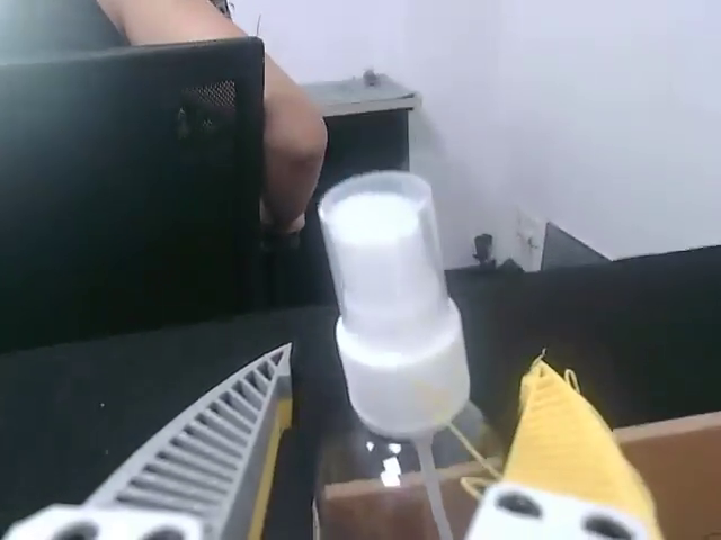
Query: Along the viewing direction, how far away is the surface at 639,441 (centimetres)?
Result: 14.8cm
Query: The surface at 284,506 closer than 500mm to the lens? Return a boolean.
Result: true
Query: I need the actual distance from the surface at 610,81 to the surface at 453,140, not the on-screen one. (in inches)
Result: 24.3in
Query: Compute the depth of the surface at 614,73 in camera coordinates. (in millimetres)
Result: 995mm
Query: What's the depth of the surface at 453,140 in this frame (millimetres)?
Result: 1597mm
